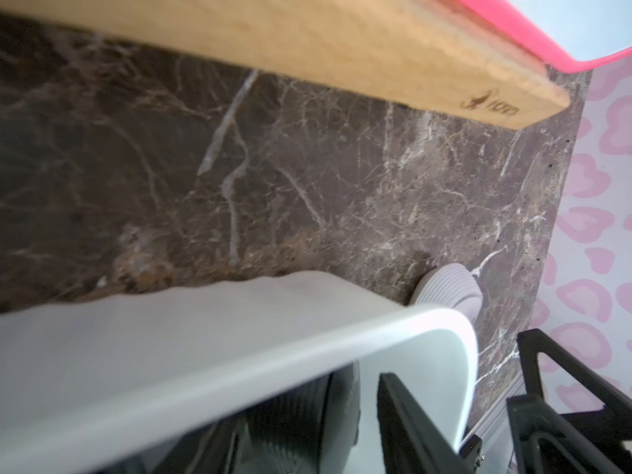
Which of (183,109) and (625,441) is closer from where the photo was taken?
(183,109)

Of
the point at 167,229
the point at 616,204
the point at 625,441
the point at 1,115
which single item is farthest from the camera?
the point at 616,204

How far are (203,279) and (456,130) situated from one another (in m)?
0.168

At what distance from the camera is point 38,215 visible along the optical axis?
70 millimetres

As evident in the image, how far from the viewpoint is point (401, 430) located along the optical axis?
0.240 ft

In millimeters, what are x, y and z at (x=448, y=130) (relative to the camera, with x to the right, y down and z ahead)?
(81, -61, 164)

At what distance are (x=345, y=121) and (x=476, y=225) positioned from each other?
0.159 m

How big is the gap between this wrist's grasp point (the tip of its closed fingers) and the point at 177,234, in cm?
6.9

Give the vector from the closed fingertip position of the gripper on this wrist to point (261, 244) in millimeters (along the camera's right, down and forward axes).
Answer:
(-22, -47, 14)

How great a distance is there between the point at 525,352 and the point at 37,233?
0.271m

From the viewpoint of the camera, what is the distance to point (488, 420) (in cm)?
38.5

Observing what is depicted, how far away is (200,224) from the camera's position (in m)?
0.094

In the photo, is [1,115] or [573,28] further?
[573,28]

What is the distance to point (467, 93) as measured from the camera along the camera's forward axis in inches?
2.96

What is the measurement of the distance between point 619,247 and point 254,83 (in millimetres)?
533

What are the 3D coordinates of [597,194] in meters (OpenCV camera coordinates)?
(0.400, -0.057, 0.378)

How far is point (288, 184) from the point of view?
0.110 m

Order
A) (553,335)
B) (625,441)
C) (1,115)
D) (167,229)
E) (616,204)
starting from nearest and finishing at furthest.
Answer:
1. (1,115)
2. (167,229)
3. (625,441)
4. (616,204)
5. (553,335)

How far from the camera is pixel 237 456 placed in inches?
3.03

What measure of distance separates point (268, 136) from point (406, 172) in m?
0.085

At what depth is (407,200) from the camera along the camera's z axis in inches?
6.21

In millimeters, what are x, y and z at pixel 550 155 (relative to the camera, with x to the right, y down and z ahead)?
(244, -80, 277)

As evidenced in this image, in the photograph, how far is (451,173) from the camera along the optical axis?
0.582 ft

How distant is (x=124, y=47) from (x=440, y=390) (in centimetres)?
15.0

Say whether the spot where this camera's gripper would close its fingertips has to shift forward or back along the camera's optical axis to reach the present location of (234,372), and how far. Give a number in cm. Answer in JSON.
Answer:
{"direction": "back", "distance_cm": 3.3}

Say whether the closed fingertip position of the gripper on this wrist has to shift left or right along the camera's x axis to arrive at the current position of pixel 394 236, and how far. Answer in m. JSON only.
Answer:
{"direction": "right", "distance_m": 0.048}

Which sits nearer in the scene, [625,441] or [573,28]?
[573,28]
